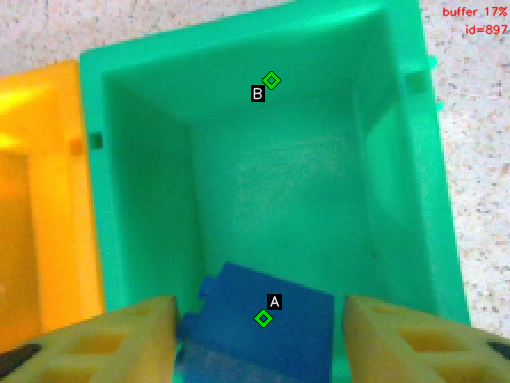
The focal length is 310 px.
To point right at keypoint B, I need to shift 0.2 inches to the right and 2.2 inches up.
